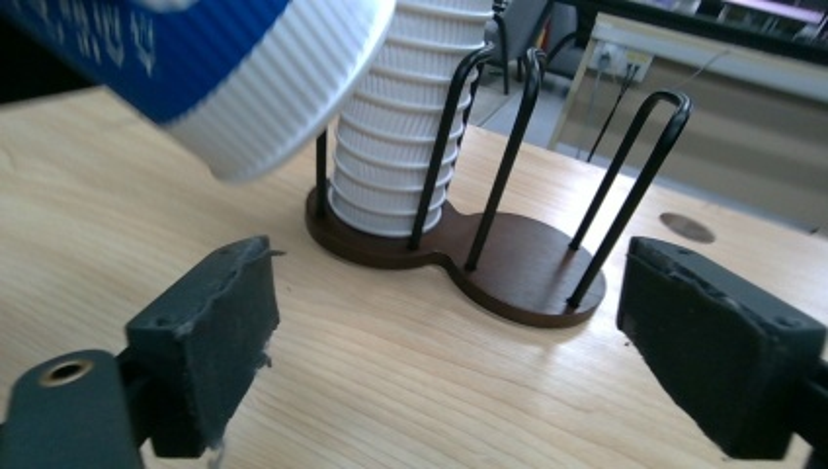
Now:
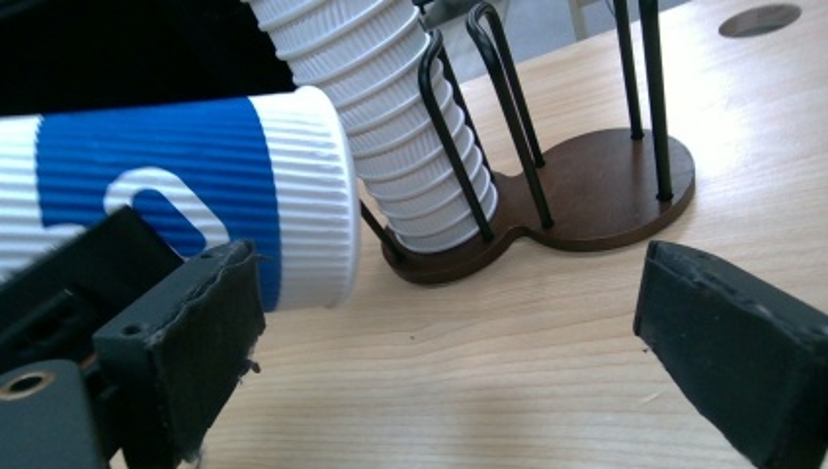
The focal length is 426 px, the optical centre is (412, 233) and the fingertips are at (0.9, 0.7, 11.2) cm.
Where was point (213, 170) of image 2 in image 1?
out of view
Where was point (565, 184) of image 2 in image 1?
[500, 245]
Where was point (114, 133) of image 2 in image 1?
out of view
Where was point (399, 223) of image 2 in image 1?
[343, 180]
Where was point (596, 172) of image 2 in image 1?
[528, 253]
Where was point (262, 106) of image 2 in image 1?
out of view
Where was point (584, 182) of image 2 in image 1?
[515, 254]
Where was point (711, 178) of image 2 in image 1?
[609, 313]
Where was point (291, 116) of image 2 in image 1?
out of view
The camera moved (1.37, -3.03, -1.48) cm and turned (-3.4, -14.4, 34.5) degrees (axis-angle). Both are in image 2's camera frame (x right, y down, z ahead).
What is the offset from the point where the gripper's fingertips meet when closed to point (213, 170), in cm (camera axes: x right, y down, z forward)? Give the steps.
Match in image 1: out of view, so can't triangulate
Depth ≈ 11.3 cm
Right of the camera = (x − centre x) × depth / focal length = (213 − 412) × 11.3 / 426 = -5.3 cm
Down from the camera = (y − centre y) × depth / focal length = (170 − 233) × 11.3 / 426 = -1.7 cm
Offset = (right, down, depth) − fingertips = (-5.3, -1.7, 11.3) − (0.9, 0.7, 11.2) = (-6.2, -2.4, 0.1) cm
Between the fingers? no
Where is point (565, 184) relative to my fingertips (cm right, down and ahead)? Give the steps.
Match in image 1: (500, 245)
Lens distortion: small
Without the rotation = (500, 245) rotated by (3.4, 14.4, -34.5) degrees = (597, 131)
Parallax in y = 131 − 184 = -53 px
Pixels from centre = 131 − 233 = -102 px
Depth = (focal length × move down − pixels from centre × move ahead) / parallax = (426 × (-3.03) − (-102) × (-1.48)) / (-53) = (-1290.78 − 150.96) / (-53) = -1441.74 / (-53) = 27.2 cm
Right of the camera = (x − centre x) × depth / focal length = (565 − 412) × 27.2 / 426 = 9.8 cm
Down from the camera = (y − centre y) × depth / focal length = (184 − 233) × 27.2 / 426 = -3.1 cm
Offset = (right, down, depth) − fingertips = (9.8, -3.1, 27.2) − (0.9, 0.7, 11.2) = (8.9, -3.8, 16.0) cm
Between the fingers? no
